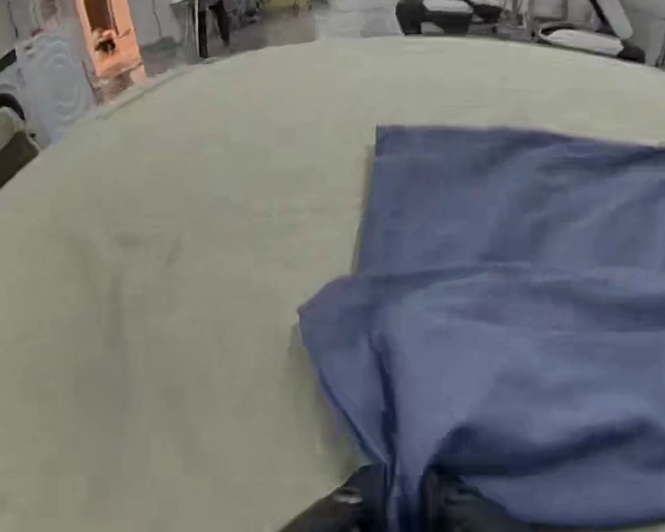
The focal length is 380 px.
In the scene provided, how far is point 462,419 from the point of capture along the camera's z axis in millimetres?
139

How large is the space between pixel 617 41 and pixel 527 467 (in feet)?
9.003

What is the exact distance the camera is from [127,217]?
0.319m

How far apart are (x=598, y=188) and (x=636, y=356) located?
0.152 meters

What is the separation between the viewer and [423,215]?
0.244 meters

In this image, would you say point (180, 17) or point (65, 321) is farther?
point (180, 17)

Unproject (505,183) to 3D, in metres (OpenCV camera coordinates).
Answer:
(0.123, -0.063, 0.254)

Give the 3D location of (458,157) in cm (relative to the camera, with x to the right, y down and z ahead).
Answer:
(9.6, -8.8, 28.4)

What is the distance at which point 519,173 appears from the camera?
10.27 inches

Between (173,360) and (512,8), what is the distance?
15.756 feet

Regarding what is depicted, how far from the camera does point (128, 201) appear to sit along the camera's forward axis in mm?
344

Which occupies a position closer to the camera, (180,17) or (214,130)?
(214,130)

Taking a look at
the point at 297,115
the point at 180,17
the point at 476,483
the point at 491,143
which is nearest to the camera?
the point at 476,483

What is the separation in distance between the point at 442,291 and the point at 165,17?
7.373 metres

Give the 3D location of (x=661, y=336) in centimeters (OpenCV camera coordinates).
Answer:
(17.6, 3.5, 15.0)

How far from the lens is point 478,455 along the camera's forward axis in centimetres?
13.3

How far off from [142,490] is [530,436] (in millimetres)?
172

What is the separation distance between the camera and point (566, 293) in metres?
0.179

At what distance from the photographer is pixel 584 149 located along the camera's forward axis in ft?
0.903

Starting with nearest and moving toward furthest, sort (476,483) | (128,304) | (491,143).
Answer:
(476,483) → (128,304) → (491,143)

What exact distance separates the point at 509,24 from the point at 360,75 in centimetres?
438.1

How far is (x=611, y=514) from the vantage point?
4.13 inches
